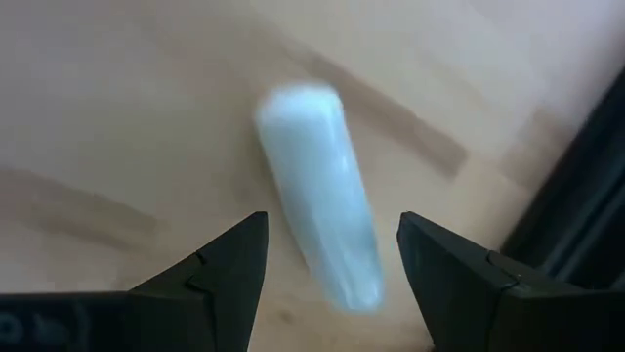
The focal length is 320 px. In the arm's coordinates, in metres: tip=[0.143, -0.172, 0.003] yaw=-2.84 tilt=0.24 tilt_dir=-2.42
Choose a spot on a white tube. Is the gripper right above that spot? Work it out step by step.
White tube: at (317, 196)
Where the gripper would land: (337, 224)
Error right in the image ≈ -0.007 m
Error up in the image ≈ 0.011 m
Image right, in the arm's axes = (cos(yaw), sin(yaw)) = (cos(-2.84), sin(-2.84)) = (-0.955, -0.297)
Image up, in the arm's axes = (-sin(yaw), cos(yaw)) = (0.297, -0.955)
Move = error right * image right + error up * image up = -0.007 * (-0.955, -0.297) + 0.011 * (0.297, -0.955) = (0.010, -0.008) m
Goal = tip + move = (0.143, -0.172) + (0.010, -0.008) = (0.153, -0.180) m
Length of the move = sqrt(0.010^2 + (-0.008)^2) = 0.013 m
Lined up (within 0.02 m)? 0.013 < 0.02, so yes
